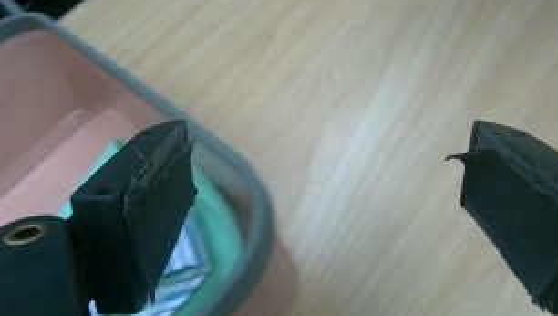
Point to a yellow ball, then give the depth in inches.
Can't see any yellow ball
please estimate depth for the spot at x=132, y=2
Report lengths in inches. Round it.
17 inches
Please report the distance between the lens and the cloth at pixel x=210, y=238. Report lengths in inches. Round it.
9 inches
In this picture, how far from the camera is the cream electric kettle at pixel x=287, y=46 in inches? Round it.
Not in frame
